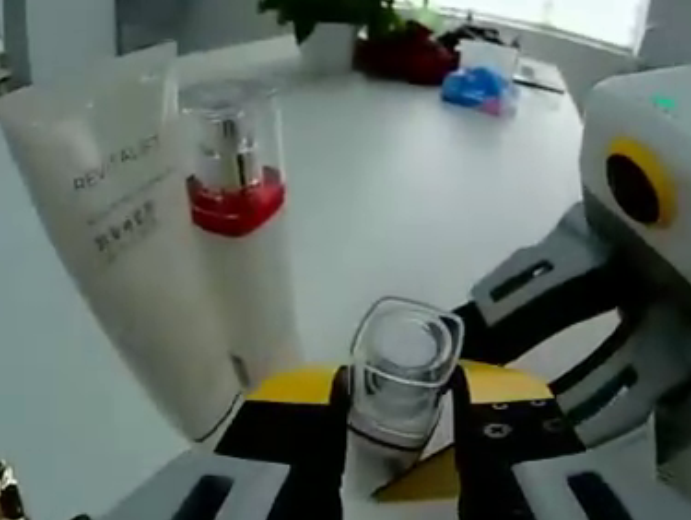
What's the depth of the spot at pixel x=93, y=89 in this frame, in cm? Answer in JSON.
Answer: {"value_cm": 7.5}
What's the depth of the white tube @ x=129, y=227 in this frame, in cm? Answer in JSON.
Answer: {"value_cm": 9.7}
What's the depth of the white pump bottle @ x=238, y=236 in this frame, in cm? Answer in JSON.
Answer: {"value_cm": 13.8}
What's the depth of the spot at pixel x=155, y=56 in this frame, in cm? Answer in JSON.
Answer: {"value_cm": 9.1}
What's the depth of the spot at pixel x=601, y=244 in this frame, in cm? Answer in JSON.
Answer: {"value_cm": 12.6}
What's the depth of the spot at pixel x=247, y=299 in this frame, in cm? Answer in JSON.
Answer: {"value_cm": 15.5}
